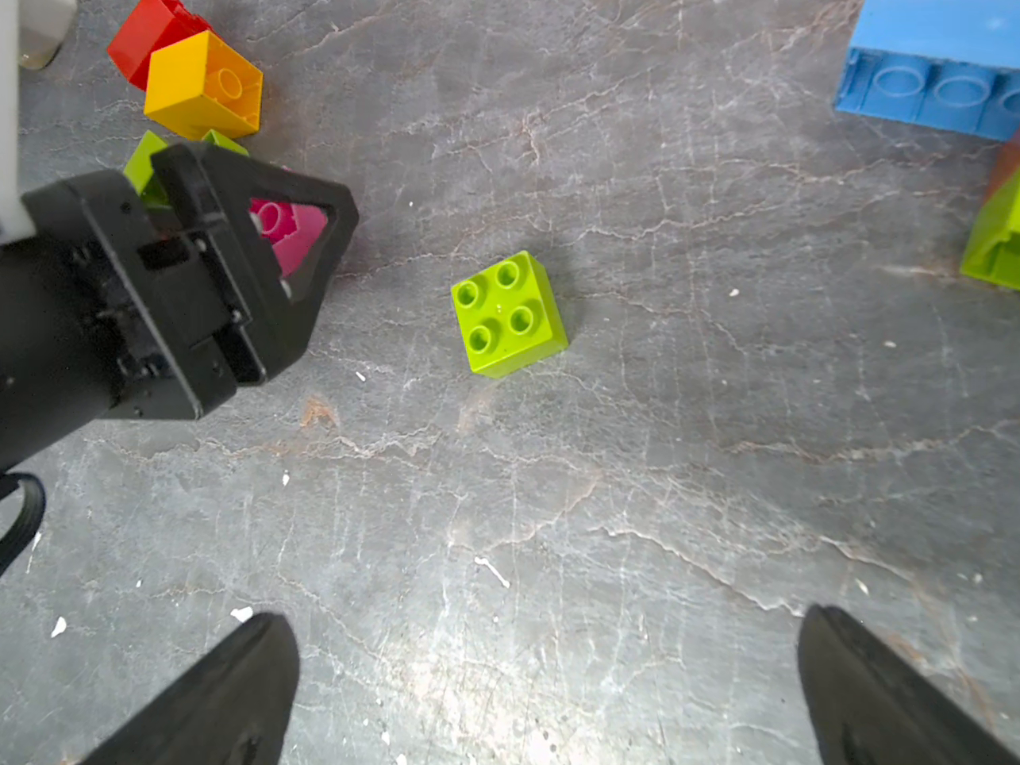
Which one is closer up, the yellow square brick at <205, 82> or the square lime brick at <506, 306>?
square lime brick
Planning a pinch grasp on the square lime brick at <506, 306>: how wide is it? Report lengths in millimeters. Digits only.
33
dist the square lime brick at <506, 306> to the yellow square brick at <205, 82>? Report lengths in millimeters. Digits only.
185
